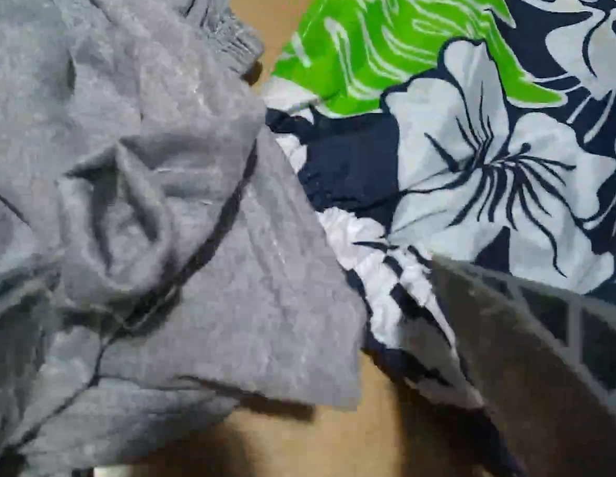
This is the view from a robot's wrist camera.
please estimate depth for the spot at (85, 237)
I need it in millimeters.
The depth of the spot at (85, 237) is 104 mm.
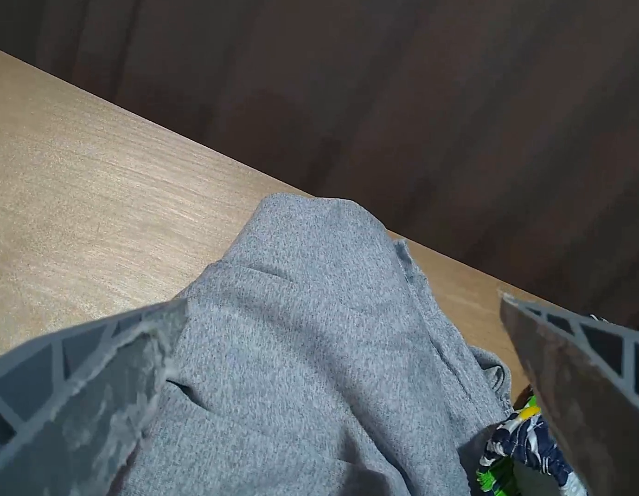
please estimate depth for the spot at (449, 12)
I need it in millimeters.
The depth of the spot at (449, 12) is 717 mm.
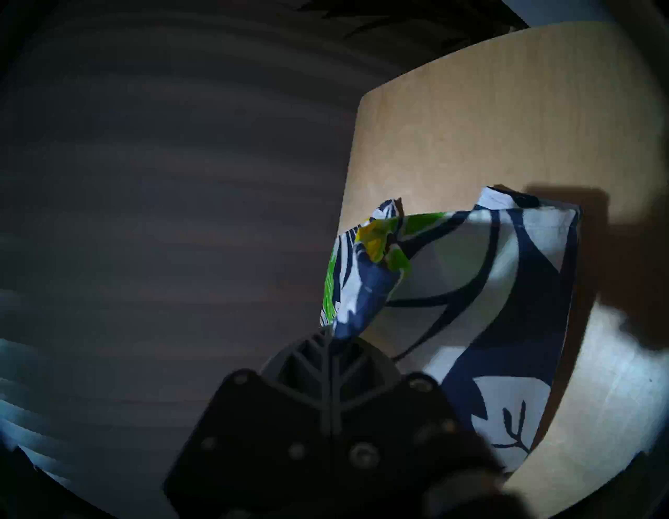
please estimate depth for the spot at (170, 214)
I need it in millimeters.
The depth of the spot at (170, 214) is 775 mm.
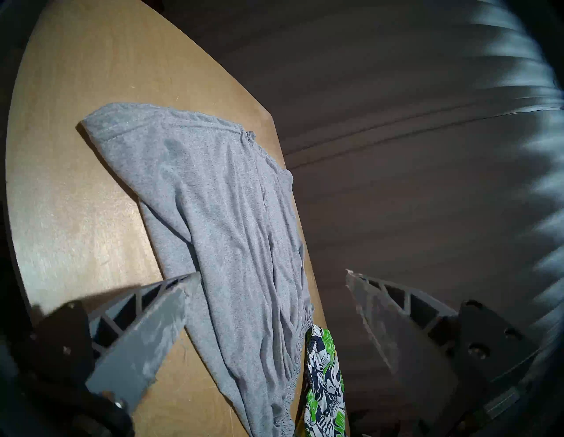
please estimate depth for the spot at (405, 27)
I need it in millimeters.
The depth of the spot at (405, 27) is 876 mm.
